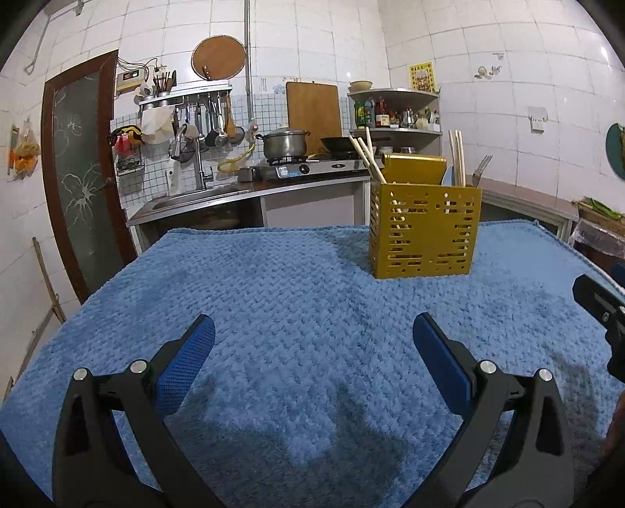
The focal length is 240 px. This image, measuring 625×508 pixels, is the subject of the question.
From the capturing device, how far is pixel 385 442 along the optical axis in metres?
0.121

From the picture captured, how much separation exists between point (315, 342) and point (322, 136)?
1711mm

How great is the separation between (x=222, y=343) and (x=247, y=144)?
1490 mm

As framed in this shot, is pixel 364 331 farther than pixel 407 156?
No

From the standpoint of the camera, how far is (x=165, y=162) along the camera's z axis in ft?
4.037

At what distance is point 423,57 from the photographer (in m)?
1.380

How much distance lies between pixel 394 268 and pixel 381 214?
78 mm

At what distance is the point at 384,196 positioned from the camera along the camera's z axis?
0.903 feet

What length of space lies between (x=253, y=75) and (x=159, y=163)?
2.776 ft

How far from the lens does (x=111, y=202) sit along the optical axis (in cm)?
112.0

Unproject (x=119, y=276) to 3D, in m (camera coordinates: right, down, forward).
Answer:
(-0.351, 0.050, 0.336)

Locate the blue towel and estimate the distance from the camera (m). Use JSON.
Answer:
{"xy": [274, 281], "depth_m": 0.327}

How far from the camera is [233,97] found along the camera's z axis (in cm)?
128.2

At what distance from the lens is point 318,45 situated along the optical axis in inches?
54.99

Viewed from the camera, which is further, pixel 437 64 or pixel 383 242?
pixel 437 64

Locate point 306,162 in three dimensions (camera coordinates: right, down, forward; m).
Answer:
(-0.026, -0.439, 1.174)

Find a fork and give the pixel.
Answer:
[479,172]

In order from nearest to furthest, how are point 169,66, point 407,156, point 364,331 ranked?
point 364,331 → point 407,156 → point 169,66

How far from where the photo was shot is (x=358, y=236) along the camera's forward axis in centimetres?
46.1
